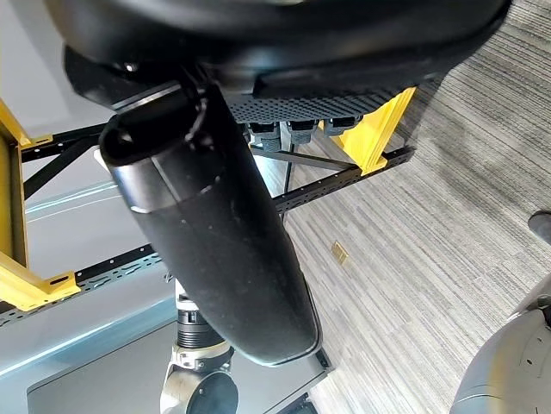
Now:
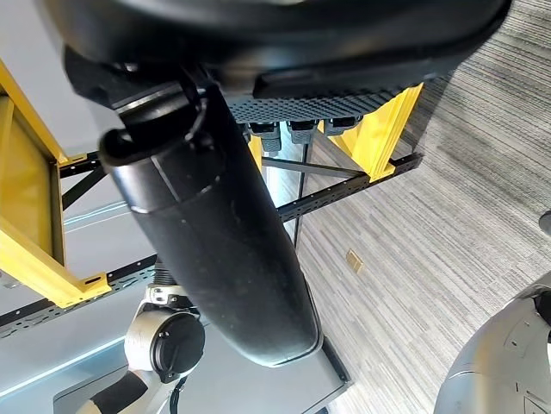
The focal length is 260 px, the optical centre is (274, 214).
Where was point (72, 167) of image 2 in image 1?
[36, 150]
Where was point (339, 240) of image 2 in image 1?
[325, 231]
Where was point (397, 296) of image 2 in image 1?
[381, 288]
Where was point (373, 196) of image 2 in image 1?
[361, 188]
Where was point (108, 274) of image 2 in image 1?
[77, 273]
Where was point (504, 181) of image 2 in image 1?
[497, 179]
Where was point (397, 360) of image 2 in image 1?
[378, 349]
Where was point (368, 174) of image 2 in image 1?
[360, 167]
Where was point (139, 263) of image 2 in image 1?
[111, 261]
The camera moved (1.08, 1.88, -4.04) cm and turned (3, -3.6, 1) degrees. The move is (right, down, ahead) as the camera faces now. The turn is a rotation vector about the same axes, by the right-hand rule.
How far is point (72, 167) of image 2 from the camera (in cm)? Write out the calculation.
In image 1: (36, 150)
Lens distortion: small
Corrected for the turn = (36, 150) rotated by (-3, 3.6, -1) degrees = (66, 171)
Parallax in x = 66 - 72 = -6 px, too small to triangulate
Estimated depth ≈ 75.4 cm
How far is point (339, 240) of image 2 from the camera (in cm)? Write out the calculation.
In image 1: (325, 231)
Lens distortion: small
Corrected for the turn = (325, 231) rotated by (-3, 3.6, -1) degrees = (343, 244)
Parallax in x = 343 - 339 = 4 px, too small to triangulate
Estimated depth ≈ 136.0 cm
